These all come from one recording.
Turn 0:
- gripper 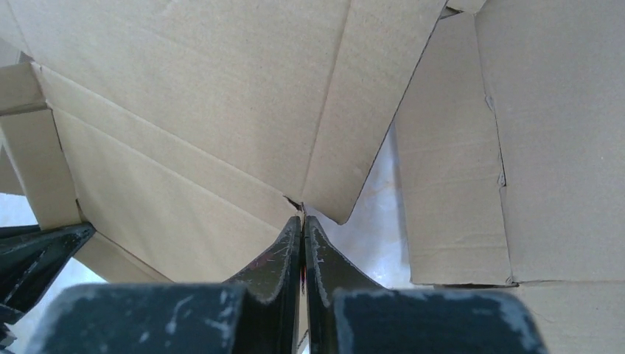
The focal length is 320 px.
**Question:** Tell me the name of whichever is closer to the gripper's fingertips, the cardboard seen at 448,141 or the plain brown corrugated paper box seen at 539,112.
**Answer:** the cardboard

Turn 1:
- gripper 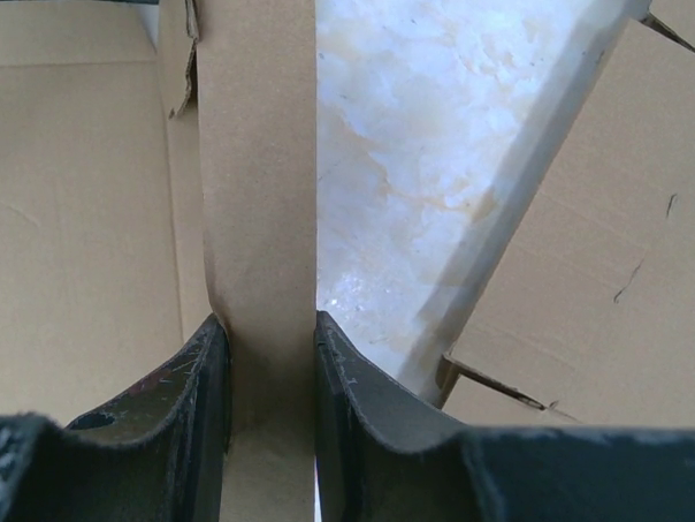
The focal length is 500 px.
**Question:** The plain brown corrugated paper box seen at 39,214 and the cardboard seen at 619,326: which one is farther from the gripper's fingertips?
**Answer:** the cardboard

